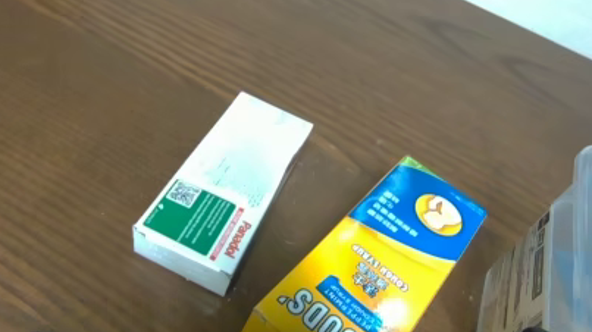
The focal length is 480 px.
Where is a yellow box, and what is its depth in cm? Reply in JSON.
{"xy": [332, 323], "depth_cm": 19.8}
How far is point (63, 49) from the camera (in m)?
0.320
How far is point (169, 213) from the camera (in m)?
0.231
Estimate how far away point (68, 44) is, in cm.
32.5
